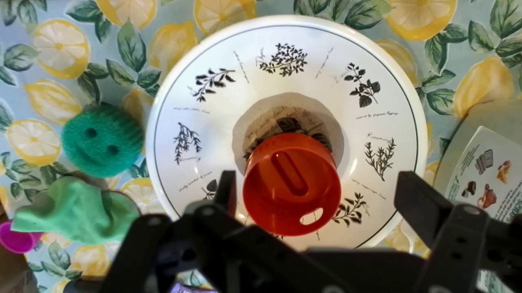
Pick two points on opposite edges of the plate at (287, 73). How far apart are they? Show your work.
Real span ≈ 31.3 cm
Opposite edges: (156, 95), (425, 163)
Apparent span = √((425 - 156)² + (163 - 95)²) = 277 px
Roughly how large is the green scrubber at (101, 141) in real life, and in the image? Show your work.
Real span ≈ 10.4 cm
Opposite edges: (71, 161), (135, 120)
Apparent span = √((135 - 71)² + (161 - 120)²) = 76 px
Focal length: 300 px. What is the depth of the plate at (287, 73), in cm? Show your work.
Depth = focal length × real span / apparent span = 300 × 31.3 / 277 = 33.9 cm
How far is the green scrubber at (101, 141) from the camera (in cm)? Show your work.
Depth = focal length × real span / apparent span = 300 × 10.4 / 76 = 41.1 cm
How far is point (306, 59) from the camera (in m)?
0.356
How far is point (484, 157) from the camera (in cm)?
32.0
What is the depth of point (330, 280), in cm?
7.3
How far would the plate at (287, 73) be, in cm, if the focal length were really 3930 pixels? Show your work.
Depth = focal length × real span / apparent span = 3930 × 31.3 / 277 = 444.1 cm
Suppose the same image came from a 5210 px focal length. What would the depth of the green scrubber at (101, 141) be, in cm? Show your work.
Depth = focal length × real span / apparent span = 5210 × 10.4 / 76 = 712.9 cm
